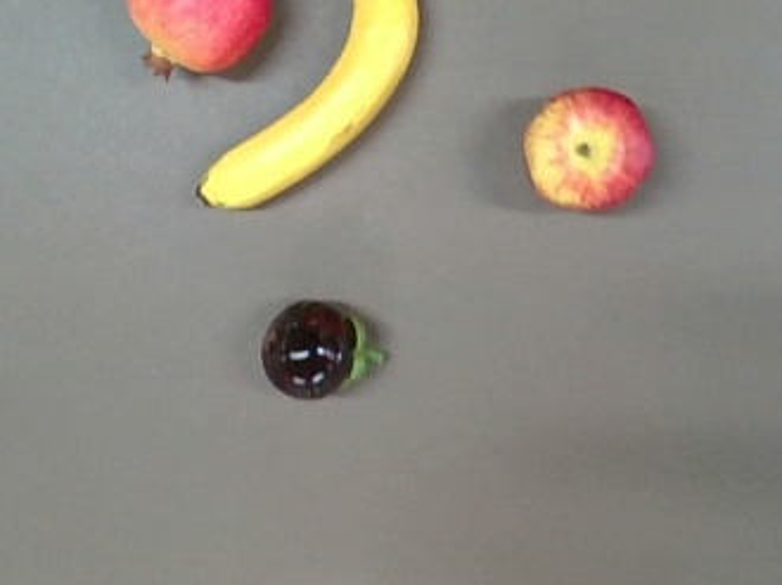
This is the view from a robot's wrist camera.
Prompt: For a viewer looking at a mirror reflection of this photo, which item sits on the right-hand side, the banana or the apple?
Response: The banana.

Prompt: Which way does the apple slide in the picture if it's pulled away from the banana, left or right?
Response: Right.

